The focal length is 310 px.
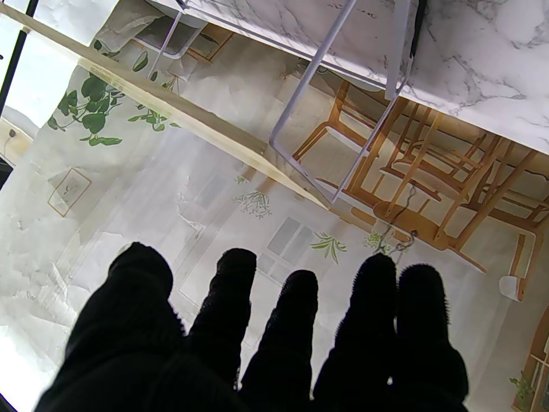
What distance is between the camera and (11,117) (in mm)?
2280

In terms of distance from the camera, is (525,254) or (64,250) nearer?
(525,254)

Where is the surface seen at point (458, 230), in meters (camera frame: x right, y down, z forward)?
(0.415, 0.056, 0.717)

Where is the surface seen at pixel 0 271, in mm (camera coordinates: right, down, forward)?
(-805, 192, 871)

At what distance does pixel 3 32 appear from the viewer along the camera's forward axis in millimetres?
1112

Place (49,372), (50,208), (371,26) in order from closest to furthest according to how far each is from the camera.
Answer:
(371,26)
(49,372)
(50,208)

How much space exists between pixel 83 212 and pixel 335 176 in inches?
27.40

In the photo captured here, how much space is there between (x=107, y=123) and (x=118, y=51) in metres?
0.209

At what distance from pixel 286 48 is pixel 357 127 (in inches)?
13.72

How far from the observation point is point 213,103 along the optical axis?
843mm

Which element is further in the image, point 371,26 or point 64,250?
point 64,250

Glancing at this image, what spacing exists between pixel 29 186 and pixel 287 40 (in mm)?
899

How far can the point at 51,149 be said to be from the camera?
90.9 cm

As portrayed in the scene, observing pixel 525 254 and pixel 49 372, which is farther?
pixel 49 372

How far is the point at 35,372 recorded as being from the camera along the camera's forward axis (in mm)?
773

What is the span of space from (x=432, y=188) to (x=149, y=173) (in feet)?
2.349

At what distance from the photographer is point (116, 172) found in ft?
2.848

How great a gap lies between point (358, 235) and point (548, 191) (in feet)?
1.350

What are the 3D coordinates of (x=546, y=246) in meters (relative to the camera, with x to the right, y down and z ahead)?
(0.572, 0.087, 0.670)

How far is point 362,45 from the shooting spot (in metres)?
0.370

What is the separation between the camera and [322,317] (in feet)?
2.151

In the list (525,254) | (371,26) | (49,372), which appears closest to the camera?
(371,26)

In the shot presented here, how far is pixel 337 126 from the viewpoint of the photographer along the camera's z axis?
31.07 inches
